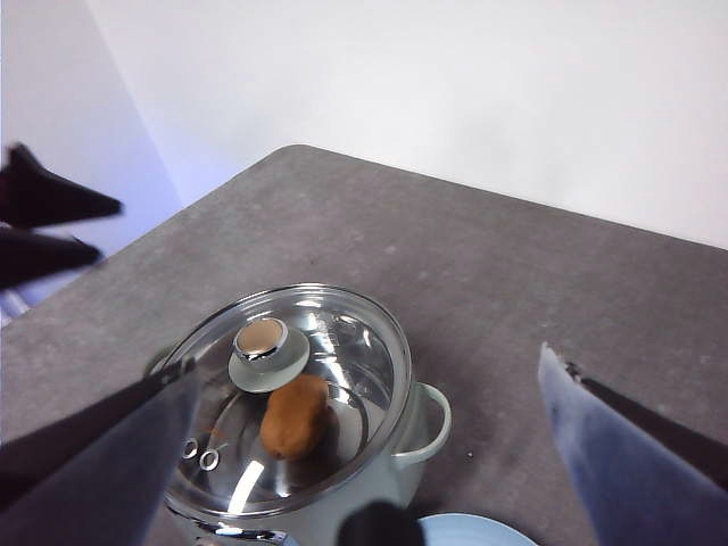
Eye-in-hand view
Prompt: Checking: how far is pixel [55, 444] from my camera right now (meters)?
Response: Approx. 0.084 meters

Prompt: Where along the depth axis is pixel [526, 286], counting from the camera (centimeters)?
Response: Approx. 68.0 centimeters

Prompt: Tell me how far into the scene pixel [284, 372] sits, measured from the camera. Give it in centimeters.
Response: Approx. 42.0 centimeters

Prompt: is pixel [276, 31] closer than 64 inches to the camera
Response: Yes

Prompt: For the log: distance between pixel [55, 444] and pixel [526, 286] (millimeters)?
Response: Approx. 648 millimeters

